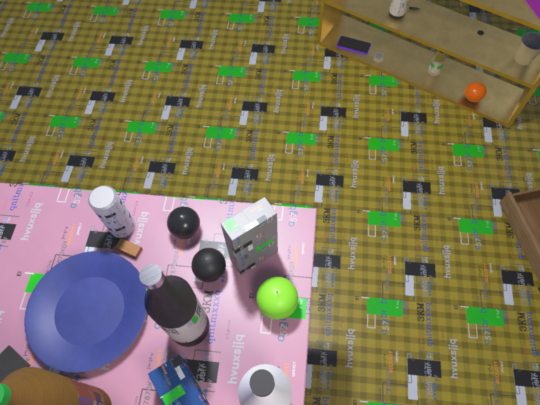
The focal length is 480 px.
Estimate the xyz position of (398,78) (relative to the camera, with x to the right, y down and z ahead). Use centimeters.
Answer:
(54.6, -52.6, 203.2)

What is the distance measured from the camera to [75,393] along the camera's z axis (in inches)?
27.56

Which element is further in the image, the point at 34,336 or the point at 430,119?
the point at 430,119

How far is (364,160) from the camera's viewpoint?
185.5 centimetres

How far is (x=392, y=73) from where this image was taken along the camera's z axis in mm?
2034

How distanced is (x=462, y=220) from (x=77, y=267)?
133.1 cm

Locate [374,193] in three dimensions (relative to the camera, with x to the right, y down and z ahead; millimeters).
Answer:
(390, -34, 1789)

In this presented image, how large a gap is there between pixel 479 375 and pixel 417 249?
0.442 m

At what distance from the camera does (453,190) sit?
1.788 meters

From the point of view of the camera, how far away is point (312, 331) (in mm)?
1562

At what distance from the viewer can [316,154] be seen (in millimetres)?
1873

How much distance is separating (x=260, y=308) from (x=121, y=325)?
10.57 inches

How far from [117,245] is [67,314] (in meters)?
0.158

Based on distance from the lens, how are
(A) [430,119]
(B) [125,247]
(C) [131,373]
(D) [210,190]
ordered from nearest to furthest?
(C) [131,373] → (B) [125,247] → (D) [210,190] → (A) [430,119]

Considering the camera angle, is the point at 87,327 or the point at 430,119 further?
the point at 430,119

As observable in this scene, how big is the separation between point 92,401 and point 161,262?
11.44 inches

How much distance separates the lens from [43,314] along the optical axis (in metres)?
0.911

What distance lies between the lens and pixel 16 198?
1041 millimetres

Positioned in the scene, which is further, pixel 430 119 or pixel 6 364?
pixel 430 119

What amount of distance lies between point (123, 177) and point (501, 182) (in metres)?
1.433

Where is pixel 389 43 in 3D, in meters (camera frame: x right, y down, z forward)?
(0.526, -0.702, 2.113)

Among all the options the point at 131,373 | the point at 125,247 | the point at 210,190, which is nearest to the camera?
the point at 131,373

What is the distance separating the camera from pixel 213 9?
2.257m
